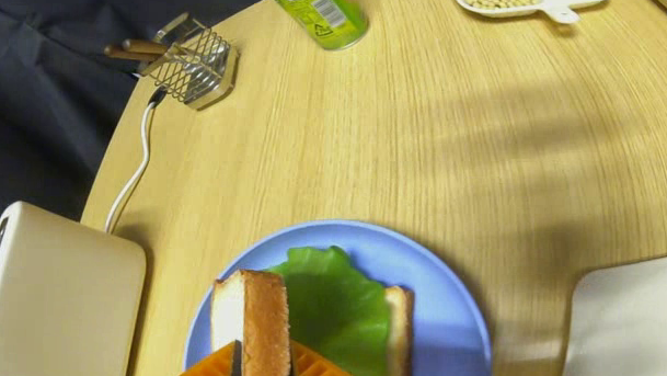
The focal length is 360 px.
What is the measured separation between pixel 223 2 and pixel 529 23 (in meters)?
0.675

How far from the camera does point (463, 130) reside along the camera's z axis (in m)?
0.240

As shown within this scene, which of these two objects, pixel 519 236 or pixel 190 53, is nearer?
pixel 519 236

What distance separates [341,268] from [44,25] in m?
1.062

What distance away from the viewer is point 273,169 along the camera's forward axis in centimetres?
32.2

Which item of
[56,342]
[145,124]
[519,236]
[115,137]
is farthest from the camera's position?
[115,137]

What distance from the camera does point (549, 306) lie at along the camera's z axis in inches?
6.45

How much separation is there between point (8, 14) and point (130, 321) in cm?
103.7

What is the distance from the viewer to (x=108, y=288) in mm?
278

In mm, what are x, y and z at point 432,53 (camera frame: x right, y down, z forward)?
(90, -132, 284)

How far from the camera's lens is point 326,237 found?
0.737 ft

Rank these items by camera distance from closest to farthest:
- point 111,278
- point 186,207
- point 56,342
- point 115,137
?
point 56,342 < point 111,278 < point 186,207 < point 115,137

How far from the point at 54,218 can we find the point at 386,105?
1.025ft

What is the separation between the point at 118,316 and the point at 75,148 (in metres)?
0.817

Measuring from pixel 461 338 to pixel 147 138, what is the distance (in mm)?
516

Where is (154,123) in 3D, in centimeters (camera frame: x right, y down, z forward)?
(-27.6, -12.1, 50.8)

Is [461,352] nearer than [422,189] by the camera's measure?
Yes

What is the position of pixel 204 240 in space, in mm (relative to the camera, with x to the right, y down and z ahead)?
(-123, 58, 327)

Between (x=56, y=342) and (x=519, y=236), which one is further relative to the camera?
(x=56, y=342)

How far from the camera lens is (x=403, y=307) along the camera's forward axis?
183 mm

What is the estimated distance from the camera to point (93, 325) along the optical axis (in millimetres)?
252

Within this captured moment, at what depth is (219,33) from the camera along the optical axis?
542mm

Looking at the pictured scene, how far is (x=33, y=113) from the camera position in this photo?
0.723 m
